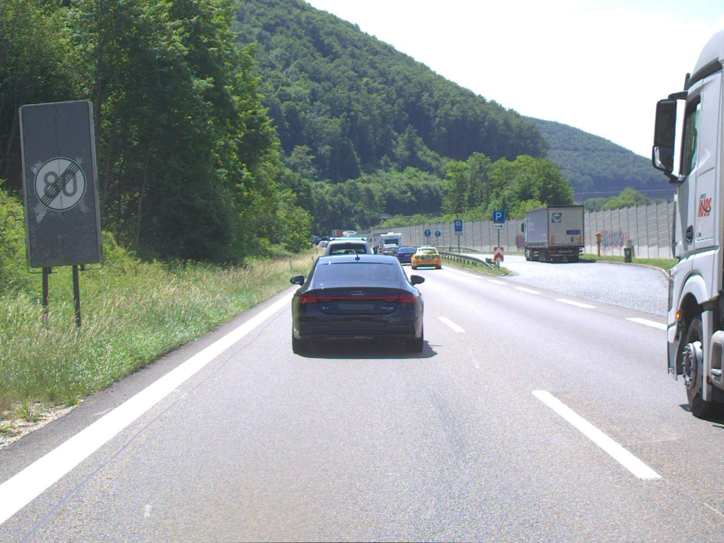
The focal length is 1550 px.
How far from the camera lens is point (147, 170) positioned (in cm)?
6634

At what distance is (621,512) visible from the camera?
906 centimetres

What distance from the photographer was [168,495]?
31.5 ft

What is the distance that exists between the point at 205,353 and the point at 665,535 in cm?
1396

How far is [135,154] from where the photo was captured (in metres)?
67.6

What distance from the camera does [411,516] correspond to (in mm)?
8755

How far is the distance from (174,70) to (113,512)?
188ft

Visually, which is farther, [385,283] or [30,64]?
[30,64]

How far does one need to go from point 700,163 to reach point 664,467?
4.39 m

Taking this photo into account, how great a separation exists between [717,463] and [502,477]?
1.82 meters

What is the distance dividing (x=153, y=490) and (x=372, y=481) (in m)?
1.43

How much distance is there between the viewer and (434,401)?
15.2 meters

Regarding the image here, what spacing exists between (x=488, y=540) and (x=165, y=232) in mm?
57135

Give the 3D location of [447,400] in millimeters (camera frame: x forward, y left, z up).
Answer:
(15125, -837, -1248)

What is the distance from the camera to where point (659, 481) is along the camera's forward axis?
403 inches

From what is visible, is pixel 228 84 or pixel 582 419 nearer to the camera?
pixel 582 419

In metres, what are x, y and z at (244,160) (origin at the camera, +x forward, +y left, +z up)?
(70.75, 5.38, 5.05)

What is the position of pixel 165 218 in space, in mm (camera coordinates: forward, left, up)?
(65291, 8280, 2222)

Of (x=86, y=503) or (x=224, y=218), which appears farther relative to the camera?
(x=224, y=218)

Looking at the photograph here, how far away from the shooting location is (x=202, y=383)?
1726cm

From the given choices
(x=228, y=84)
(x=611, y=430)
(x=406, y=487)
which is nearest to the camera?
(x=406, y=487)

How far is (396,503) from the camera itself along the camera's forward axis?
9099mm

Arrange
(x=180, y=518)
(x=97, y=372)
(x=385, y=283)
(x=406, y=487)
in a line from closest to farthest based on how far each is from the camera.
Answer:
1. (x=180, y=518)
2. (x=406, y=487)
3. (x=97, y=372)
4. (x=385, y=283)
